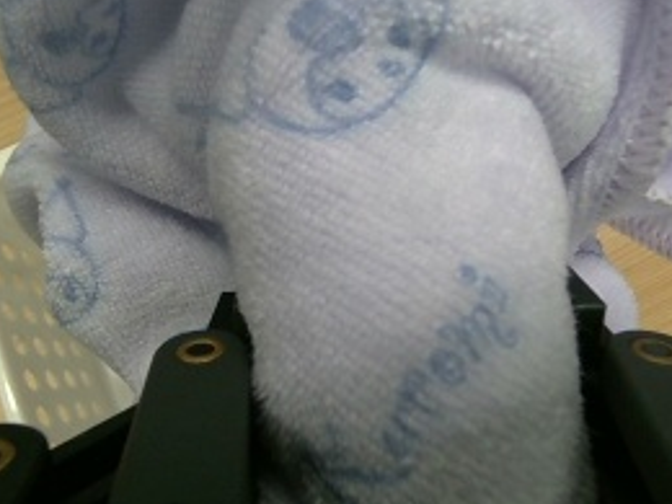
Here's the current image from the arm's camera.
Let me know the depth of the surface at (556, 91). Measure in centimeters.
7.7 cm
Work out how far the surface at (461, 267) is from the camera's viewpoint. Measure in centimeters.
7.0 cm
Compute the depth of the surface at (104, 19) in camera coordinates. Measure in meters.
0.086 m
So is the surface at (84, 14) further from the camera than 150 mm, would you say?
No
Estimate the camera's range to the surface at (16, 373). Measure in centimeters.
21.1 cm
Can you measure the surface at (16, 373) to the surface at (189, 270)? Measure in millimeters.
149 mm
